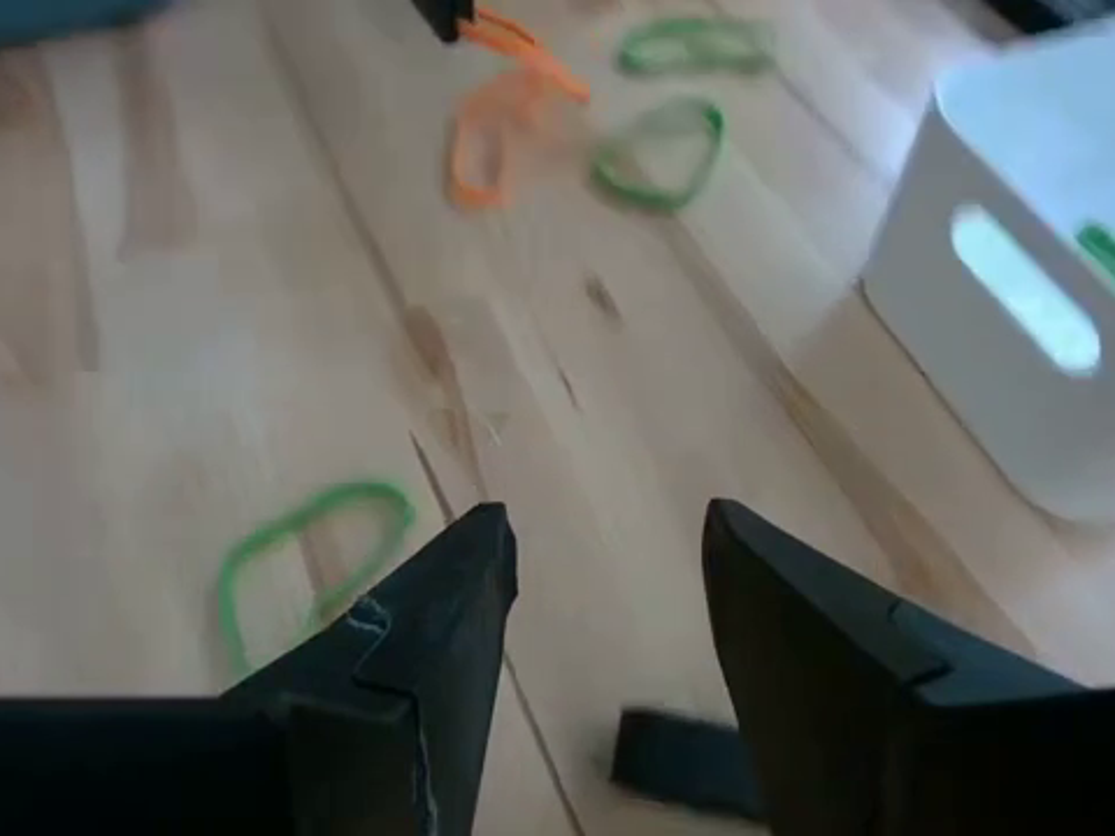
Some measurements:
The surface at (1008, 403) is 24mm above the work surface.
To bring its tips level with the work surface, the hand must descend 117mm.
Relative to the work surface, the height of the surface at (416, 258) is 0mm.
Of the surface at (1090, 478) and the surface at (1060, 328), the surface at (1060, 328) is higher.
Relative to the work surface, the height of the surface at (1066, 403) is 43mm.
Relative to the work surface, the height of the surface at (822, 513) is 0mm.
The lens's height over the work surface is 219mm.
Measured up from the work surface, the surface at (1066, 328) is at 53mm.
